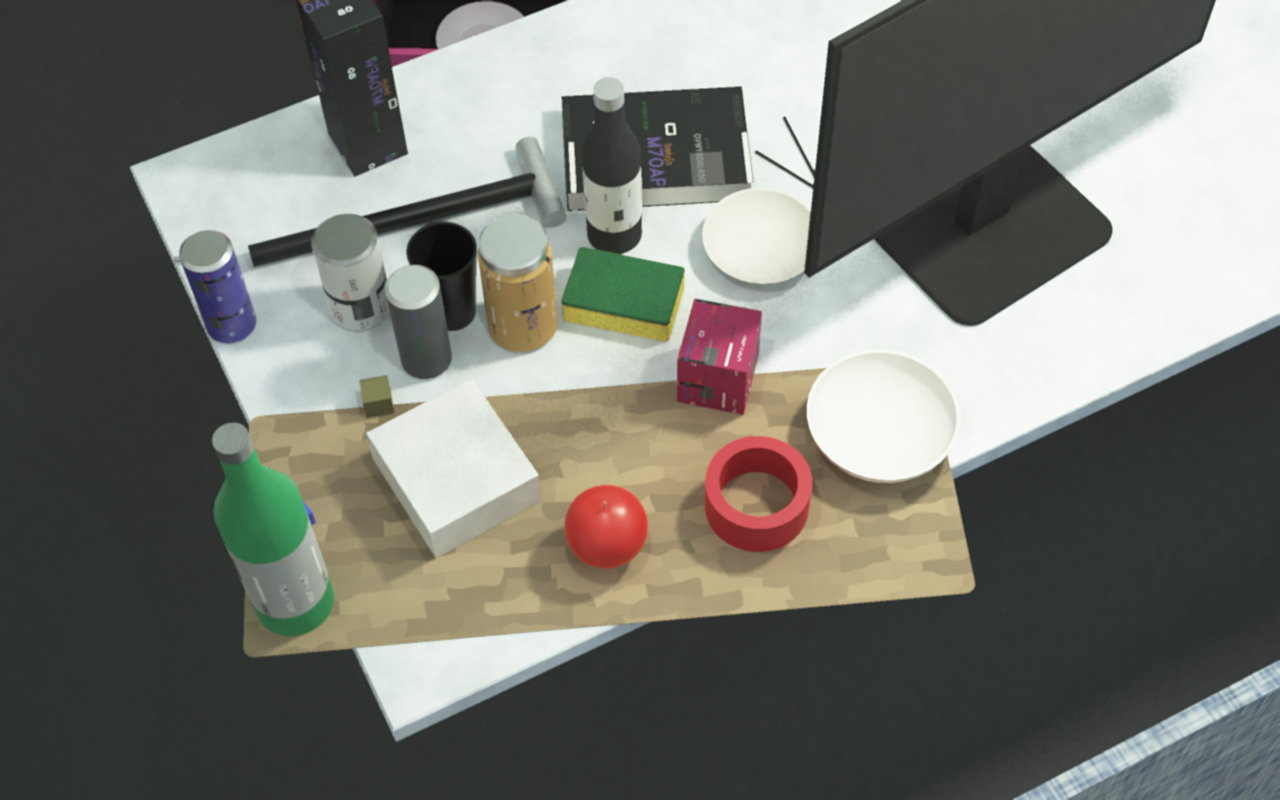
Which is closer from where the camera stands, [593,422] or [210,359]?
[593,422]

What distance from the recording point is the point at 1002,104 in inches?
69.60

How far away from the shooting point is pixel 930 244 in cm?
196.0

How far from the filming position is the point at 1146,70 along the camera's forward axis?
6.268 ft

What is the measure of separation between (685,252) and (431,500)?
0.417m

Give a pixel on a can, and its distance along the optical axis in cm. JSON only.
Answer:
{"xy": [218, 286], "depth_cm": 182.8}

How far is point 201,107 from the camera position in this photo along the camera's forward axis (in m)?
2.949

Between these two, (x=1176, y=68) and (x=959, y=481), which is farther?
(x=959, y=481)

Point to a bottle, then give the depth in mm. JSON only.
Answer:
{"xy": [270, 539], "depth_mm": 1579}

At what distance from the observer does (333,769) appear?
2.352 m

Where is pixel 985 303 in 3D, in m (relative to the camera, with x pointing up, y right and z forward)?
(0.101, 0.361, 1.918)

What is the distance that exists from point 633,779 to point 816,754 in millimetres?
237

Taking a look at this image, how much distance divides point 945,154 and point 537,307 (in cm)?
42.8

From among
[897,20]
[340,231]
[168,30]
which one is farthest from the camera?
[168,30]

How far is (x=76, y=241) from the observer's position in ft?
9.216

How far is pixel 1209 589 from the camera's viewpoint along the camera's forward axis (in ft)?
8.104

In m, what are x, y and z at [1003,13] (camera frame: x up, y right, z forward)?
(0.345, 0.325, 1.641)

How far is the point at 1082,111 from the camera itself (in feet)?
6.196

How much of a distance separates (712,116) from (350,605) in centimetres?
68.0
